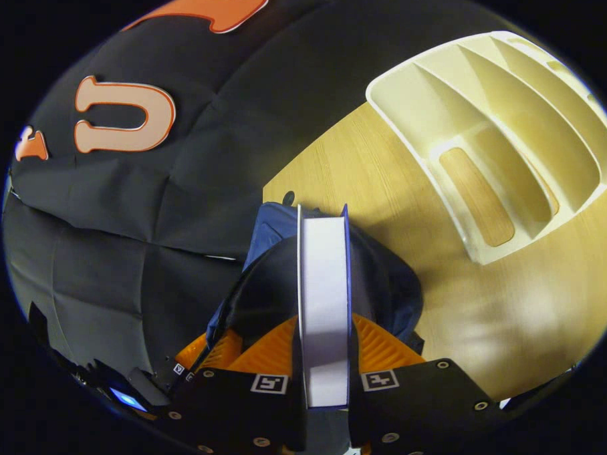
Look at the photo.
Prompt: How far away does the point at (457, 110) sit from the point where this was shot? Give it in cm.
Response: 20.5 centimetres.

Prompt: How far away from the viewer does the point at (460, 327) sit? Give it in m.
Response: 0.231 metres.

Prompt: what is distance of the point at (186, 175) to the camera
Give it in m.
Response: 0.572 metres.

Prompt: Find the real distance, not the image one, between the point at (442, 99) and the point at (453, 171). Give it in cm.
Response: 13.9 centimetres.

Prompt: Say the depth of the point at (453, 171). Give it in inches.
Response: 11.0 inches.

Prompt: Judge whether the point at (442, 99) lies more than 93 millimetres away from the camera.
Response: Yes.

